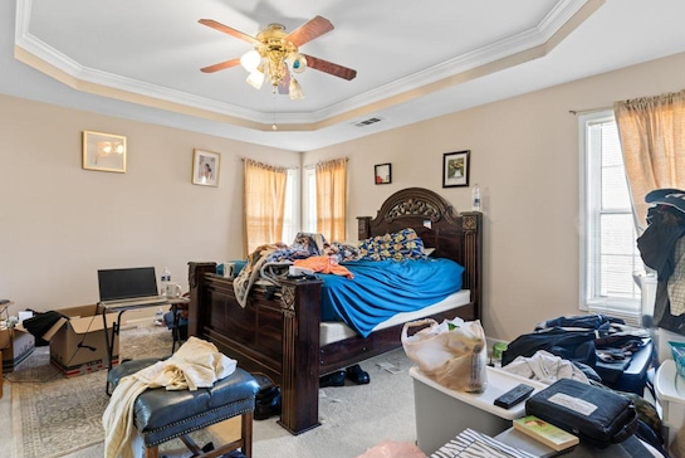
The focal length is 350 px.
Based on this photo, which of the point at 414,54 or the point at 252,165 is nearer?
the point at 414,54

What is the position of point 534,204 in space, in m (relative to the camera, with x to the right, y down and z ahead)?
(1.93, -0.24, 3.63)

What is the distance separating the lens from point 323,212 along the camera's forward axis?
587 cm

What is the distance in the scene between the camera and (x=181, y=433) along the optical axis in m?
1.60

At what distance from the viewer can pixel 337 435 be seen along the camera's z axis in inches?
83.5

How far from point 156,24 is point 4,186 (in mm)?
2550

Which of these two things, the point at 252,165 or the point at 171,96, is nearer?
the point at 171,96

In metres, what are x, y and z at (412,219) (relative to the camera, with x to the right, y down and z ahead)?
(0.88, -0.12, 4.52)

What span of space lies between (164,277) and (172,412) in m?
2.88

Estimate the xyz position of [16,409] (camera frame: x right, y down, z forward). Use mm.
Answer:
(-2183, 1209, 2295)

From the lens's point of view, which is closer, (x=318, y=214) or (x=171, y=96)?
(x=171, y=96)

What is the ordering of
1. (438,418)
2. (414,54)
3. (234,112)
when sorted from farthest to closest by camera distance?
(234,112)
(414,54)
(438,418)

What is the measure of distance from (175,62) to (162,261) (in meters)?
2.57

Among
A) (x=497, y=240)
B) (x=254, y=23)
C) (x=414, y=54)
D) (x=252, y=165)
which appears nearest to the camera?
(x=254, y=23)

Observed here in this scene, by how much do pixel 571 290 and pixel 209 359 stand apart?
3.22 m

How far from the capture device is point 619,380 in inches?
71.7

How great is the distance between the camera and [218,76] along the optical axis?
3703 mm

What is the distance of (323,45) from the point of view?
3.10m

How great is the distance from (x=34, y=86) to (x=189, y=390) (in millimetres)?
3612

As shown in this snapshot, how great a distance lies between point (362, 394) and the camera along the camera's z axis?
106 inches

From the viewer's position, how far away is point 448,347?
4.22ft

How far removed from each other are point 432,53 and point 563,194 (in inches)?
71.4

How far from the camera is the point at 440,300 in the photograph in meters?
3.47
